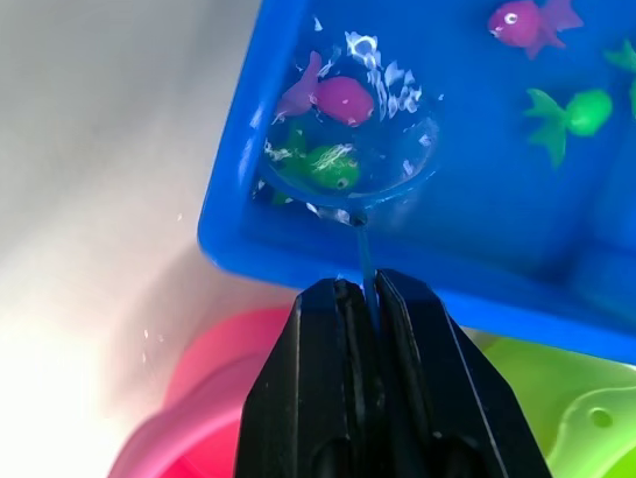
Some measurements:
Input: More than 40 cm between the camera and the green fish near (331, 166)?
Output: no
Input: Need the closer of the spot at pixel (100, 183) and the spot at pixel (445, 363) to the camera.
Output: spot at pixel (445, 363)
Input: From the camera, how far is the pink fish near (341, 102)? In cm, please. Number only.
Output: 16.8
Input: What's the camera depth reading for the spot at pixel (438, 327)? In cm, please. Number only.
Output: 6.8
